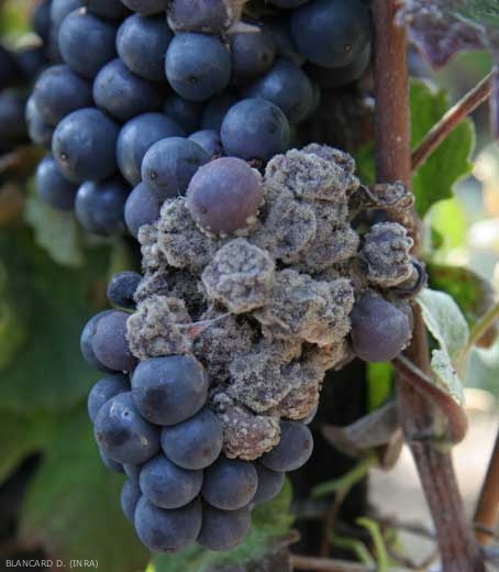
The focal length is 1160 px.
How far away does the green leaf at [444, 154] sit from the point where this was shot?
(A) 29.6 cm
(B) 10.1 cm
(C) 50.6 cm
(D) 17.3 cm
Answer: A
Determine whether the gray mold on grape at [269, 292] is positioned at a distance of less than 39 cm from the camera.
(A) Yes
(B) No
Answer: A
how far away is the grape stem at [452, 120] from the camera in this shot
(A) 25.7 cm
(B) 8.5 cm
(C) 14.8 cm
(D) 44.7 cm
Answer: A
